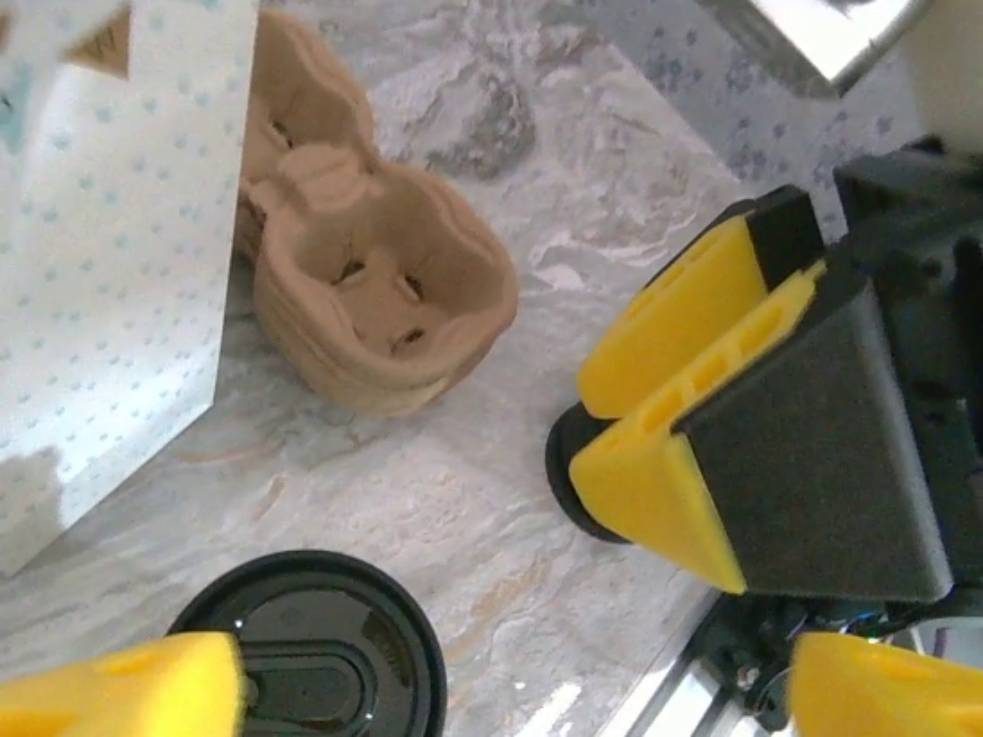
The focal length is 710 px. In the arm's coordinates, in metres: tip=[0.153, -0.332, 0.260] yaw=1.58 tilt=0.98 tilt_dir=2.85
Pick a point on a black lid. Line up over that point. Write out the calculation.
Black lid: at (345, 675)
Going straight down, the gripper lands at: (329, 720)
Error right in the picture: about 0.003 m
Error up in the picture: about 0.013 m
Picture right, in the arm's axes = (cos(yaw), sin(yaw)) = (cos(1.58), sin(1.58)) = (-0.009, 1.000)
Picture up, in the arm's axes = (-sin(yaw), cos(yaw)) = (-1.000, -0.009)
Move = error right * picture right + error up * picture up = 0.003 * (-0.009, 1.000) + 0.013 * (-1.000, -0.009) = (-0.013, 0.003) m
Target = tip + move = (0.153, -0.332) + (-0.013, 0.003) = (0.140, -0.329) m
Distance to move = sqrt((-0.013)^2 + 0.003^2) = 0.013 m
Lined up before moving (within 0.02 m)? 0.013 < 0.02, so yes
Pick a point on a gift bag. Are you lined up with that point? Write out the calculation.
Gift bag: at (86, 97)
Going straight down, the gripper lands at: (329, 720)
Error right in the picture: about -0.081 m
Error up in the picture: about 0.108 m
Picture right, in the arm's axes = (cos(yaw), sin(yaw)) = (cos(1.58), sin(1.58)) = (-0.009, 1.000)
Picture up, in the arm's axes = (-sin(yaw), cos(yaw)) = (-1.000, -0.009)
Move = error right * picture right + error up * picture up = -0.081 * (-0.009, 1.000) + 0.108 * (-1.000, -0.009) = (-0.107, -0.082) m
Target = tip + move = (0.153, -0.332) + (-0.107, -0.082) = (0.046, -0.414) m
Distance to move = sqrt((-0.107)^2 + (-0.082)^2) = 0.135 m
Lined up (within 0.02 m)? 0.135 >= 0.02, so no
